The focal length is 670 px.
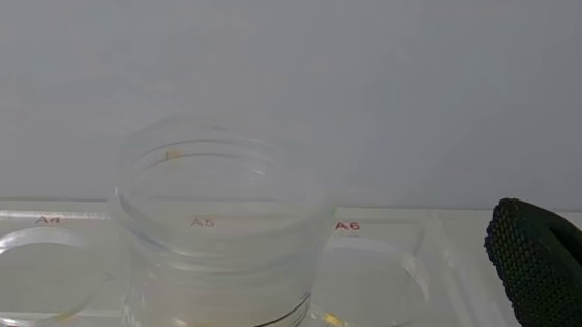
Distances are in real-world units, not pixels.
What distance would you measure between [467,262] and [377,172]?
51 mm

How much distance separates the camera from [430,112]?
27.6 cm

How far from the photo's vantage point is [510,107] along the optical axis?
28.0 cm

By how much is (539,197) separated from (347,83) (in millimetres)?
106

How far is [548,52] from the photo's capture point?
10.54 inches

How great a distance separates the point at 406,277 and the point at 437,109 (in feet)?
0.217

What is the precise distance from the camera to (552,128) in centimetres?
28.7

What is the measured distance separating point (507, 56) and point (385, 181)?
0.066m

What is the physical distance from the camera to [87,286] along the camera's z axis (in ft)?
0.746

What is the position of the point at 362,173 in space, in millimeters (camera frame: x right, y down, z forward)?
(28, 5, 288)

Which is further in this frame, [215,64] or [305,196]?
[305,196]

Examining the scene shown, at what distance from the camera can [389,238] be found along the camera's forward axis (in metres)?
0.281

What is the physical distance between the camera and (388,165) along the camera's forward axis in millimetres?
288

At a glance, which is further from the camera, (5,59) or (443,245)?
(443,245)

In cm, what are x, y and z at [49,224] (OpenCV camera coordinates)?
(-9.7, 2.4, 26.0)

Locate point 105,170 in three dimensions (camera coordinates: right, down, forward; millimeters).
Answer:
(-77, 2, 271)

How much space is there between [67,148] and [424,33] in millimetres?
141

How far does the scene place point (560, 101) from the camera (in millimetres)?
281

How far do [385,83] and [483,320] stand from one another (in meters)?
0.094

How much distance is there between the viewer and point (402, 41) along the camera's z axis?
257mm

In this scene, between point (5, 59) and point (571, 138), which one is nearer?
point (5, 59)
